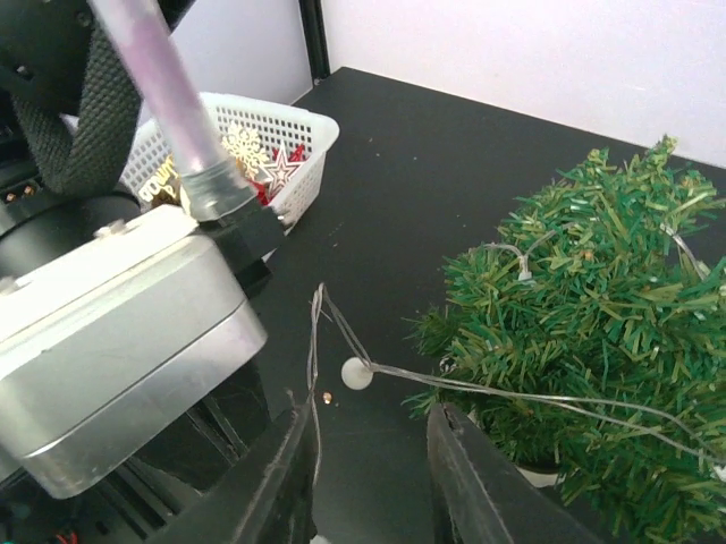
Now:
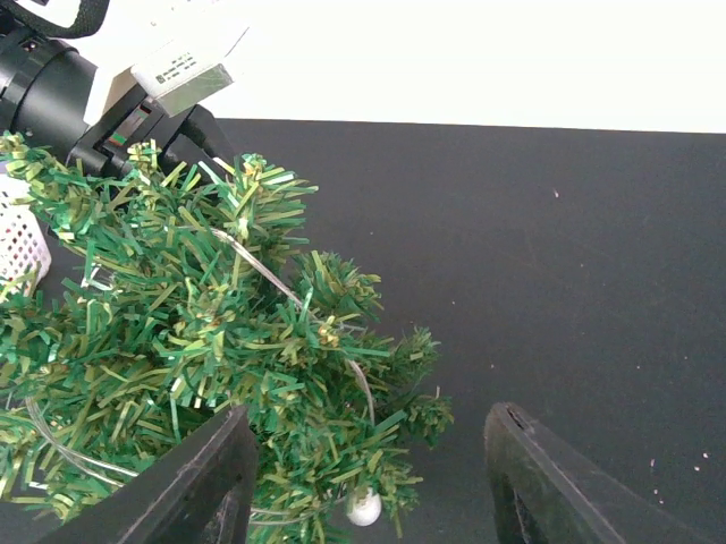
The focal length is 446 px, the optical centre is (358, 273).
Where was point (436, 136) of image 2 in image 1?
[702, 175]
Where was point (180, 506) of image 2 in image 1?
on the gripper
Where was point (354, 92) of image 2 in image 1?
[626, 109]
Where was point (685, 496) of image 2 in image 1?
out of view
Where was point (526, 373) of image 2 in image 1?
out of view
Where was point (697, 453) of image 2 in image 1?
out of view
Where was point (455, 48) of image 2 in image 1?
out of view
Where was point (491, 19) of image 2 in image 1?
out of view
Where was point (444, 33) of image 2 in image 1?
out of view
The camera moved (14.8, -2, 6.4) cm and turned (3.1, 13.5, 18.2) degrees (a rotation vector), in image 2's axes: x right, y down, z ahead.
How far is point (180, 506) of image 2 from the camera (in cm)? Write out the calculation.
Match in image 1: it moves with the camera, so can't triangulate
Depth: about 6.1 cm
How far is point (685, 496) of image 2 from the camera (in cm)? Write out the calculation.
Match in image 1: out of view, so can't triangulate
Depth: about 32.0 cm
